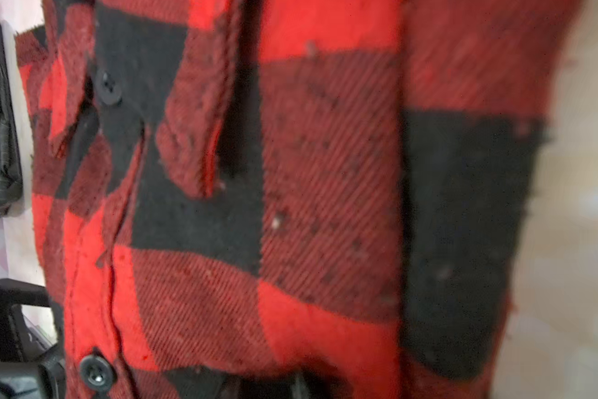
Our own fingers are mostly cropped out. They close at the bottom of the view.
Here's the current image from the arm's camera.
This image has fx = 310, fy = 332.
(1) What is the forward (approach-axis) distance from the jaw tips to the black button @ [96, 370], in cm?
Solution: 1.2
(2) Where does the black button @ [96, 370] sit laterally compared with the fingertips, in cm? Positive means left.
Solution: 6.0
